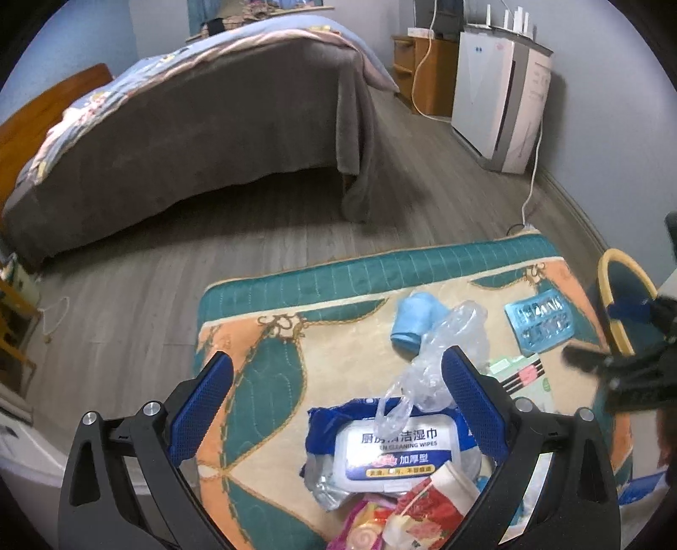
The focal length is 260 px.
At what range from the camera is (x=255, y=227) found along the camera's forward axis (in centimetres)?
70.8

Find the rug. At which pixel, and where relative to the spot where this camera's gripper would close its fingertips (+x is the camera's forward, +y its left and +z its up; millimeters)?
(254,364), offset (111, 85, -50)

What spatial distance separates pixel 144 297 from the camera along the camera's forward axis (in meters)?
0.59

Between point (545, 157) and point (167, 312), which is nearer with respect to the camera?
point (167, 312)

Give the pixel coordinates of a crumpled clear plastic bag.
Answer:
(437, 354)

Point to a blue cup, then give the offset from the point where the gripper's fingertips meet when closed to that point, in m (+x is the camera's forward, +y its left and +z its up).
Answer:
[416, 322], offset (0.097, -0.071, -0.004)

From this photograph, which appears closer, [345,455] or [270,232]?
[345,455]

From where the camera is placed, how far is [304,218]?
0.72 m

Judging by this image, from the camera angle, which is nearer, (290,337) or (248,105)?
(290,337)

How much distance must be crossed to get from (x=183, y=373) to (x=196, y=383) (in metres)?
0.51

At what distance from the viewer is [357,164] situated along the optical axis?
0.57 meters

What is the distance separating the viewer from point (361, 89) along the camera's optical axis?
45.8 cm

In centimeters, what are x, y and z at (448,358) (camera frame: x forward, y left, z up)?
(10.2, -4.7, -3.4)

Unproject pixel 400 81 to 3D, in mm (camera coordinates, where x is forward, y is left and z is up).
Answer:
(1277, -392, 1264)

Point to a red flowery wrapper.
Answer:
[423,504]

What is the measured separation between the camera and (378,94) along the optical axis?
1.55m

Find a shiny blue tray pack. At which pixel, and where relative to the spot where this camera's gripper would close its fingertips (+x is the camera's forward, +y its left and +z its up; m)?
(539,324), offset (0.106, -0.236, -0.018)

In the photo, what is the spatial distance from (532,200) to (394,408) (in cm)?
98.5

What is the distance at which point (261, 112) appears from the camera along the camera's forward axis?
487 mm

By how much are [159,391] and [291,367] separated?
433mm

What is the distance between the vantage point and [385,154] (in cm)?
92.8

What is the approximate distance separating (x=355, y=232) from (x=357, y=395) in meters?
0.51
